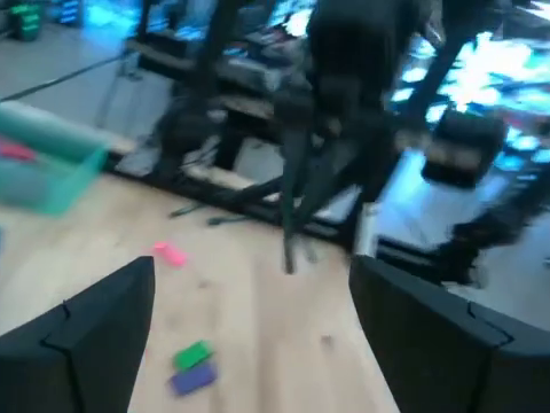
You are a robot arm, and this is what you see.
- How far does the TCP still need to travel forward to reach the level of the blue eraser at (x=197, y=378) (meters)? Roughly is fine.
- Estimated 0.19 meters.
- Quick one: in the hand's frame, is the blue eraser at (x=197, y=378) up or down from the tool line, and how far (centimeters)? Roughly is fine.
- The gripper should go 23 centimeters down.
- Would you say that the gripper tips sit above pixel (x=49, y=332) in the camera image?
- Yes.
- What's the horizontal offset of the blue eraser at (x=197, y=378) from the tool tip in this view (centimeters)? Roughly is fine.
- Something like 3 centimeters left.
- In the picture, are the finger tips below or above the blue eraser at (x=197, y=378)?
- The finger tips appear above the blue eraser at (x=197, y=378) in the picture.
